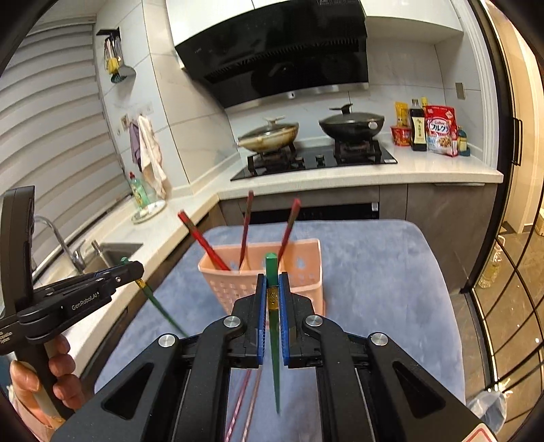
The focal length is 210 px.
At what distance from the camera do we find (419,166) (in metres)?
0.640

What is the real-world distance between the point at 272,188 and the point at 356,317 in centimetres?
58.5

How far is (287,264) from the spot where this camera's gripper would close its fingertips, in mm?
207

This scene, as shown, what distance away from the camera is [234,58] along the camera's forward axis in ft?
2.422

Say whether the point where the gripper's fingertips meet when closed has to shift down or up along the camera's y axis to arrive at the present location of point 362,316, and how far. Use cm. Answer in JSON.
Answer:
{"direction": "down", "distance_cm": 11.5}

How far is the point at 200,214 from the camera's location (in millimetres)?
768

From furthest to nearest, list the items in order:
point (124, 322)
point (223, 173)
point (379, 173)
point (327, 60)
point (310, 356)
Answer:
1. point (223, 173)
2. point (327, 60)
3. point (379, 173)
4. point (124, 322)
5. point (310, 356)

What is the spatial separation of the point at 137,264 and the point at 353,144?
952 millimetres

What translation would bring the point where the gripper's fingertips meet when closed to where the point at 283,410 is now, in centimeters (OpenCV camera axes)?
(1.4, 21.9, 8.6)

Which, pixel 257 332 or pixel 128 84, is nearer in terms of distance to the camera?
pixel 257 332

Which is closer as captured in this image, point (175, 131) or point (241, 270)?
point (241, 270)

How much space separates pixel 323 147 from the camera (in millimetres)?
1085

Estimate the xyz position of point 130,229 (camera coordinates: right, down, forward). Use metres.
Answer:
(-0.636, 0.007, 0.793)

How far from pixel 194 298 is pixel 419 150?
1.086 m

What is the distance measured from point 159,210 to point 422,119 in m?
1.279

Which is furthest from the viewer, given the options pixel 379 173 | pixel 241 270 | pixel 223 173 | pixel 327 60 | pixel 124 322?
pixel 223 173

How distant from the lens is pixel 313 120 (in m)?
1.105

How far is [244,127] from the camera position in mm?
1226

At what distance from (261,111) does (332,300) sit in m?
1.160

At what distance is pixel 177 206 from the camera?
0.842 m

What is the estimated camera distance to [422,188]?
0.632m

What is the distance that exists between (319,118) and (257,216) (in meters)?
0.698

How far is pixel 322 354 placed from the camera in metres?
0.062

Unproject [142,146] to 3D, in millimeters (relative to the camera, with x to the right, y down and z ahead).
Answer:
(-597, -375, 790)

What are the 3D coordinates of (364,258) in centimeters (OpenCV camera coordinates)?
(20.3, 6.6, 43.3)

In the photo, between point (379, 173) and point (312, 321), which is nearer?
point (312, 321)

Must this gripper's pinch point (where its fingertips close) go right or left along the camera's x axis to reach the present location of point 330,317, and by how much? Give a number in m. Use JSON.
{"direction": "right", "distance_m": 0.100}
